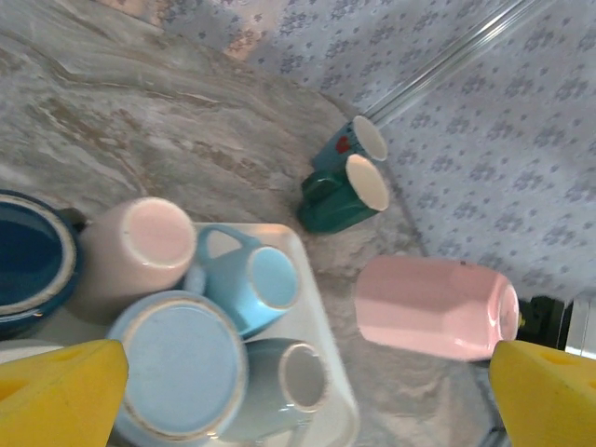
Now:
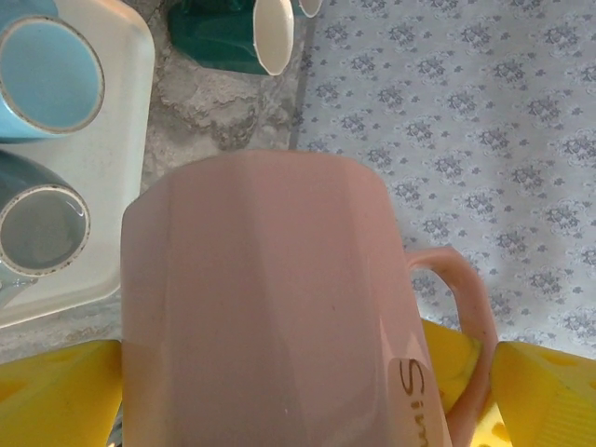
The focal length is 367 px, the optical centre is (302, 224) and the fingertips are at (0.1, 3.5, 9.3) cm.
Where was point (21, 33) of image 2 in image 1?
[254, 260]
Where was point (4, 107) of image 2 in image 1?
[259, 304]
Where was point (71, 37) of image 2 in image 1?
[272, 251]
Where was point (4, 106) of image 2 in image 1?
[259, 303]
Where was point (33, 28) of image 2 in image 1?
[257, 255]
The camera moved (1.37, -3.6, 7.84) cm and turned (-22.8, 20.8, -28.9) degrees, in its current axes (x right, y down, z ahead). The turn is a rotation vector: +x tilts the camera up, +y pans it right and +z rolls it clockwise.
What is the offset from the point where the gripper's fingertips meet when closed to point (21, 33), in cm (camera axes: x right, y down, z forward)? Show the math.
Match in image 1: (254, 260)
Lens distortion: small
Without the rotation = (254, 260) rotated by (22.8, -20.8, 28.9) degrees = (128, 38)
Shift in x = 128 - 21 = 107 px
Pixels from centre = 128 - 302 = -174 px
Depth = (focal length × move right - pixels from centre × move ahead) / shift = (367 × 1.37 - (-174) × 7.84) / 107 = (502.79 - (-1364.16)) / 107 = 1866.95 / 107 = 17.4 cm
Right of the camera ≈ -13.5 cm
Down from the camera ≈ -9.2 cm
Offset = (right, down, depth) - fingertips = (-13.5, -9.2, 17.4) - (0.1, 3.5, 9.3) = (-13.6, -12.7, 8.1) cm
Between the fingers? no
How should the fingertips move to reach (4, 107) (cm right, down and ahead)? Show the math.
Match in image 1: (259, 304)
Lens distortion: small
Without the rotation = (259, 304) rotated by (22.8, -20.8, 28.9) degrees = (114, 89)
Shift in x = 114 - 4 = 110 px
Pixels from centre = 114 - 302 = -188 px
Depth = (focal length × move right - pixels from centre × move ahead) / shift = (367 × 1.37 - (-188) × 7.84) / 110 = (502.79 - (-1473.92)) / 110 = 1976.71 / 110 = 18.0 cm
Right of the camera ≈ -14.9 cm
Down from the camera ≈ -5.8 cm
Offset = (right, down, depth) - fingertips = (-14.9, -5.8, 18.0) - (0.1, 3.5, 9.3) = (-15.0, -9.3, 8.7) cm
Between the fingers? no
